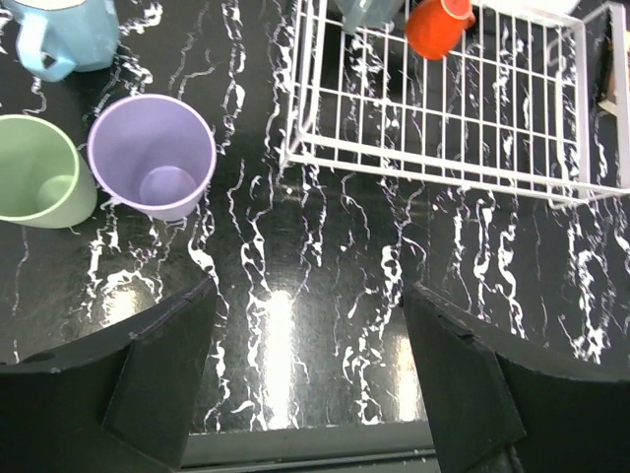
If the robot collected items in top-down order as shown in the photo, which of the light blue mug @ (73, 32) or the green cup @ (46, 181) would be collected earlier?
the light blue mug
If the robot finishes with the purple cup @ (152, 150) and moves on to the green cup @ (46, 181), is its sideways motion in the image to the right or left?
left
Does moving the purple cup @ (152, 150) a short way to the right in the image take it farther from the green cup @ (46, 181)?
yes
